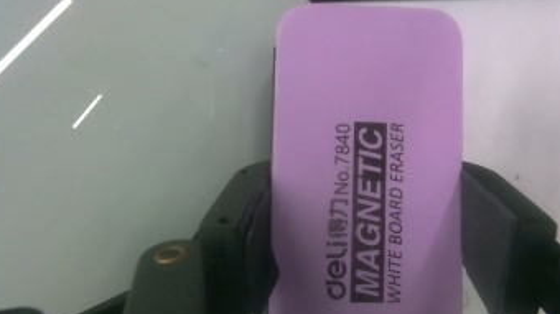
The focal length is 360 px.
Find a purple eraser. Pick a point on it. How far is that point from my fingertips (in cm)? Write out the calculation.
Where the fingertips would meet: pixel (358, 189), depth ≈ 11.4 cm
Purple eraser: pixel (364, 301), depth ≈ 8.0 cm
Ahead = object depth − fingertip depth = 8.0 − 11.4 = -3.4 cm
Right of the fingertips ≈ -0.1 cm
Down from the fingertips ≈ 2.3 cm
Straight-line distance = √(ahead² + right² + down²) = √((-3.4)² + (-0.1)² + 2.3²) = 4.1 cm
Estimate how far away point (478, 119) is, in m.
0.330
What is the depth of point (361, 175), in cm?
8.3
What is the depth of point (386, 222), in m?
0.082
